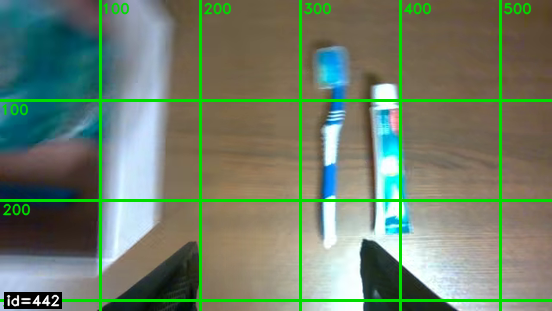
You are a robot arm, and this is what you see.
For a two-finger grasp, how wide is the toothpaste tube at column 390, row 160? 2.7 cm
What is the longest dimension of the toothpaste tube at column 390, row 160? 14.3 cm
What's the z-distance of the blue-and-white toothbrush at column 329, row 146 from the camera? 26.2 cm
